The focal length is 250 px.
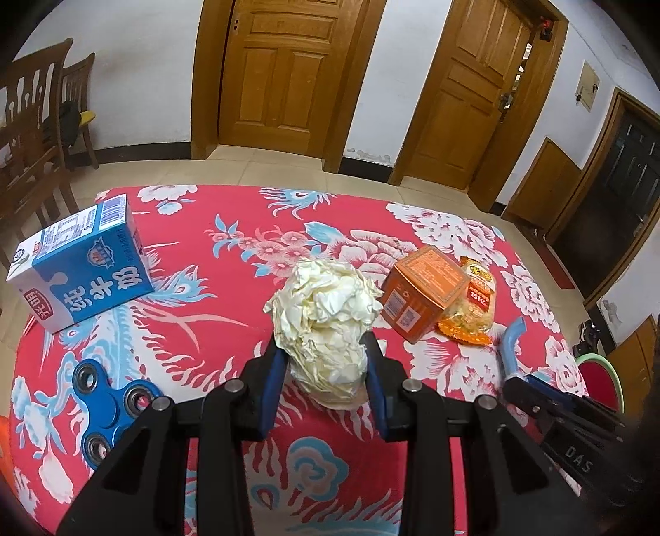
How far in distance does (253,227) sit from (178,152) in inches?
64.17

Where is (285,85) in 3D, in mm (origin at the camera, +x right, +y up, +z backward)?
(-265, 1197, -1283)

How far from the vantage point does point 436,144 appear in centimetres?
163.0

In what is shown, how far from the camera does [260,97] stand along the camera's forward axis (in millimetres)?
1338

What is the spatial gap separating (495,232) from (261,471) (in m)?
0.414

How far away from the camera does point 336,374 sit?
0.307 feet

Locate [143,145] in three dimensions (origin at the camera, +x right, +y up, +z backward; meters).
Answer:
(-1.255, 0.875, -1.232)

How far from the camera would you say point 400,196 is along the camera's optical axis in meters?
1.552

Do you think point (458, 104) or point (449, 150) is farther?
point (449, 150)

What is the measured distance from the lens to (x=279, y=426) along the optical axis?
11.7cm

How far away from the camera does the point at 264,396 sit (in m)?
0.073

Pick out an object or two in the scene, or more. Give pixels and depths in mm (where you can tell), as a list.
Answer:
- blue fidget spinner (107,408)
- crumpled cream paper ball (326,313): 97 mm
- red floral tablecloth (231,256): 190 mm
- orange carton (421,293): 145 mm
- blue-and-white milk carton (78,264)

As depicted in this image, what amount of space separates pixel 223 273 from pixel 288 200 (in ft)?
0.388

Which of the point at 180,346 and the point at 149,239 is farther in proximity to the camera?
the point at 149,239

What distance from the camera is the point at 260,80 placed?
1.247 metres

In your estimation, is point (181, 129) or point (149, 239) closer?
point (149, 239)

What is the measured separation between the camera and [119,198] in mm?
120

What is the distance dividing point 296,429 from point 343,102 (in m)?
1.525
